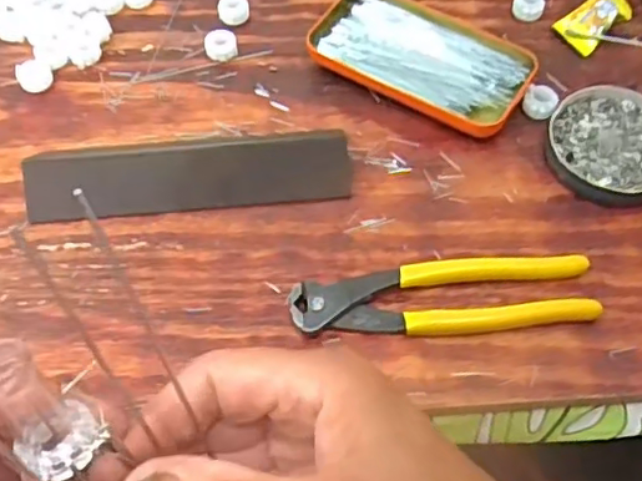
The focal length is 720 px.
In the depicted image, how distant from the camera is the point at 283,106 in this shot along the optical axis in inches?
19.19

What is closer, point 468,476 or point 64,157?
point 468,476

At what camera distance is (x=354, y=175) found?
1.488 ft

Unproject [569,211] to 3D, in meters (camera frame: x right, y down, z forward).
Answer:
(0.152, -0.018, 0.439)

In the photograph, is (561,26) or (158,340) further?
(561,26)

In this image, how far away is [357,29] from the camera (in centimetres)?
50.1

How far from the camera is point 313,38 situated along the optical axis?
1.610ft

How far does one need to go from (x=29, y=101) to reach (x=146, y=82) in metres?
0.079

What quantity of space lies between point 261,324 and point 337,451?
7.52 inches

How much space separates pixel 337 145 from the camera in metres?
0.441

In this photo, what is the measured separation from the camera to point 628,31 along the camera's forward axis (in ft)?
1.692

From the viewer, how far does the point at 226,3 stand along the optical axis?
0.526m

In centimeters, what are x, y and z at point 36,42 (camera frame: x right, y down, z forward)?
(-20.1, -14.0, 51.6)

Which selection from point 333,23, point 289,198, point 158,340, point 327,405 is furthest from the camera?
point 333,23

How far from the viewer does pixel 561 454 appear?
46.71 inches

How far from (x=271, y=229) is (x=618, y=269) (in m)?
0.204

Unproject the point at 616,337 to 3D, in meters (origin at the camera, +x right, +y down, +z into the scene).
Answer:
(0.162, 0.053, 0.393)

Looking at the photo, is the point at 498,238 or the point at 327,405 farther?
the point at 498,238

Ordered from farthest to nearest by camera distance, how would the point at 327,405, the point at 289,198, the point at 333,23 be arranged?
1. the point at 333,23
2. the point at 289,198
3. the point at 327,405

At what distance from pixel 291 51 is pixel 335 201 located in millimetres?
131

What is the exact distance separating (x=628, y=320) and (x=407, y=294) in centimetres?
12.3

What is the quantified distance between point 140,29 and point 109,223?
0.168 metres

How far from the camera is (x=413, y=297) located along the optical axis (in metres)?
0.409
